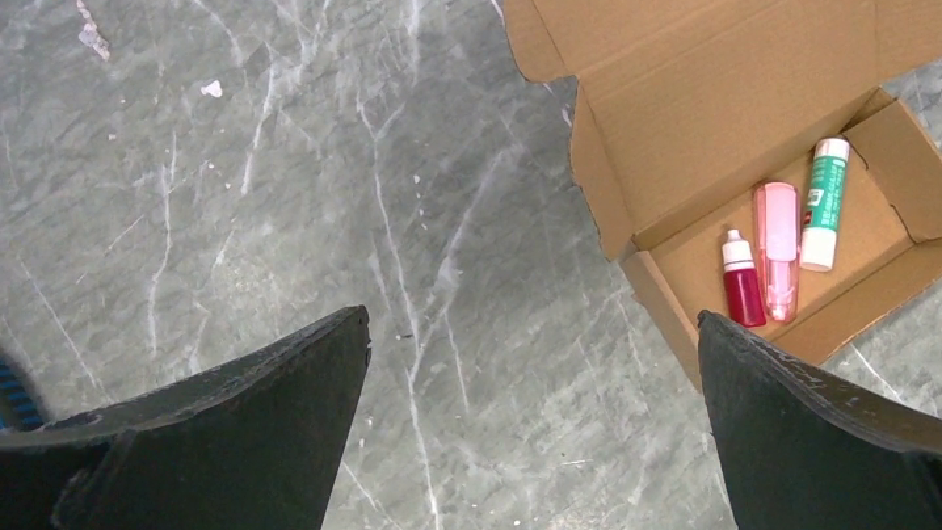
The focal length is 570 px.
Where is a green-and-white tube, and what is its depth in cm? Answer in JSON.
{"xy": [824, 198], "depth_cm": 34.5}
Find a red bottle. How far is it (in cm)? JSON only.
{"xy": [741, 290], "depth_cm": 33.0}
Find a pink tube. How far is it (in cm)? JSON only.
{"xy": [777, 248], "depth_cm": 34.1}
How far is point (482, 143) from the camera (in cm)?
35.2
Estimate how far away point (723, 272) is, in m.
0.35
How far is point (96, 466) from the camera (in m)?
0.06
